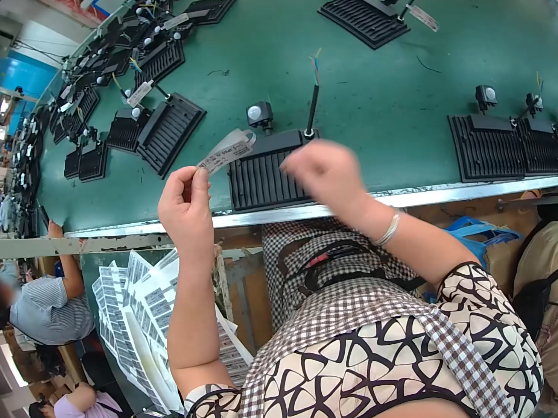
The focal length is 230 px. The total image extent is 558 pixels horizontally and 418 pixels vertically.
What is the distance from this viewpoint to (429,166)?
1.103ft

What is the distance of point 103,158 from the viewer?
0.56m

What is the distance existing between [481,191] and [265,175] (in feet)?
1.32

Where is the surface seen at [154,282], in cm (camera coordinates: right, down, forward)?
(-26.7, 15.7, 42.8)

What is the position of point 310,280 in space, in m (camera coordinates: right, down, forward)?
(0.060, 0.134, 0.419)

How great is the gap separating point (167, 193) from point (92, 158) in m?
0.59

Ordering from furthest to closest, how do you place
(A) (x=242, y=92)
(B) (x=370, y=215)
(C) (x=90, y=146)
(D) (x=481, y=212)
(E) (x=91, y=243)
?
1. (D) (x=481, y=212)
2. (C) (x=90, y=146)
3. (A) (x=242, y=92)
4. (E) (x=91, y=243)
5. (B) (x=370, y=215)

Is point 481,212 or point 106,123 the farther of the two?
point 481,212

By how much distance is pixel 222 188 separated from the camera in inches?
17.10

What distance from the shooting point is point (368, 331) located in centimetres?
19.7

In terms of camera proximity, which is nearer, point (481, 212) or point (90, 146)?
point (90, 146)

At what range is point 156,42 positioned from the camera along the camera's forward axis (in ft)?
1.71

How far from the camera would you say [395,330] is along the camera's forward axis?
180 millimetres

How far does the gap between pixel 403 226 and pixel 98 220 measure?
31.77 inches

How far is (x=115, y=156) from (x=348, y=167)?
2.179ft

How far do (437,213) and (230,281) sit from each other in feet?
3.38

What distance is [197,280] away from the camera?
257 millimetres

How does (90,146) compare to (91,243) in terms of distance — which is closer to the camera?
(91,243)

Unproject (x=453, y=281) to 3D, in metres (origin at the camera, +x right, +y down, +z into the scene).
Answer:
(0.234, 0.097, 0.233)

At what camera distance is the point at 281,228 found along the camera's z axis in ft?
2.19

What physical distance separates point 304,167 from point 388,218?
0.13 metres

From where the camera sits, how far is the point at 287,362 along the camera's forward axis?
20.0cm

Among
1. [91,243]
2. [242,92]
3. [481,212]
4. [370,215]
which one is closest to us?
[370,215]
